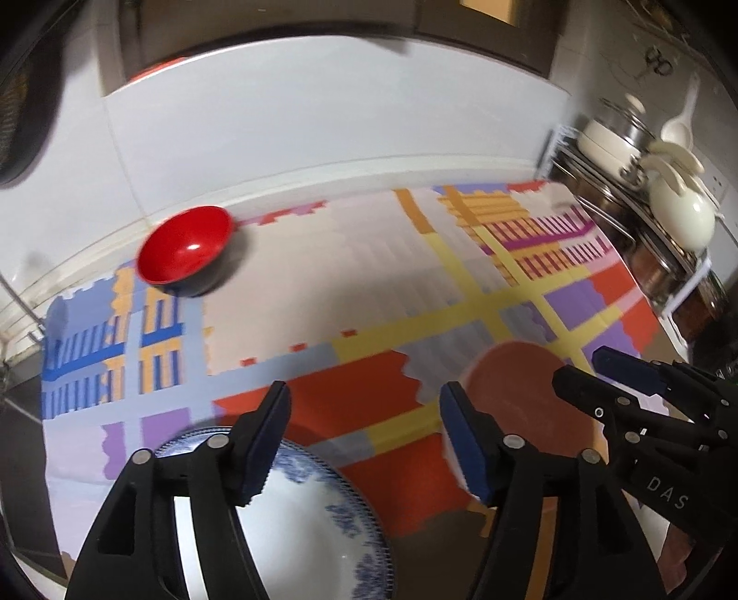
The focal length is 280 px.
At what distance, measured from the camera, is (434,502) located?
18.2 centimetres

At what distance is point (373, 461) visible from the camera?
0.659ft

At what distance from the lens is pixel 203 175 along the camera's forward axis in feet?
0.926

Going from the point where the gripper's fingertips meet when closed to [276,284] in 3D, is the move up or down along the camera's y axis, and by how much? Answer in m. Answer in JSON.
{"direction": "up", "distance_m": 0.066}

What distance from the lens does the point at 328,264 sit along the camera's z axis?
316 millimetres

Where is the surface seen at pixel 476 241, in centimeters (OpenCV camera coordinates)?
(15.3, -9.9, 36.1)

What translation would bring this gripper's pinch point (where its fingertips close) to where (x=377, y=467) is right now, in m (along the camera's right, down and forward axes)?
(0.010, 0.085, 0.068)

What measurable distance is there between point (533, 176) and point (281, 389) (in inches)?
24.94

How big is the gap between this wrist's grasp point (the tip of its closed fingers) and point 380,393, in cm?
11.1

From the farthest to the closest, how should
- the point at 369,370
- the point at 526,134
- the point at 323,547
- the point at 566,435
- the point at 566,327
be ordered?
the point at 526,134, the point at 566,327, the point at 369,370, the point at 566,435, the point at 323,547

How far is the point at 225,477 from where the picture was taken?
0.062 meters

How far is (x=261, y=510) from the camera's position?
0.534ft

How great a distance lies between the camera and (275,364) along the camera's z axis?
9.62 inches

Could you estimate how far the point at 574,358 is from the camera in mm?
261

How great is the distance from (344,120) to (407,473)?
0.392 metres

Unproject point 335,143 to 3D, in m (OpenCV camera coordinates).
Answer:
(-0.040, -0.224, 0.325)

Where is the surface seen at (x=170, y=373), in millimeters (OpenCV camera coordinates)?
(-194, 59, 228)

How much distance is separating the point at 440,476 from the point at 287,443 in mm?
122

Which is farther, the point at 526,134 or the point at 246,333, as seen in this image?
the point at 526,134

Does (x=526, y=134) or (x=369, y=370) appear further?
(x=526, y=134)

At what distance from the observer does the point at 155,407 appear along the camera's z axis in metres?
0.206

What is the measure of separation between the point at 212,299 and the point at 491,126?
49.7cm

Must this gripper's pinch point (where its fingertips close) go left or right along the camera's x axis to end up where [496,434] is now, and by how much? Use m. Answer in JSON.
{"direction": "right", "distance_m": 0.041}

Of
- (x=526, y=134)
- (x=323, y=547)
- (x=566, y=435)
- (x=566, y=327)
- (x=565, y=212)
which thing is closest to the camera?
(x=323, y=547)

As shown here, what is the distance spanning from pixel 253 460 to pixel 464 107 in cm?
48.0

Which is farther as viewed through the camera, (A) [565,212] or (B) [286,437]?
(A) [565,212]

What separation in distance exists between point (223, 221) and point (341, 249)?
0.144m
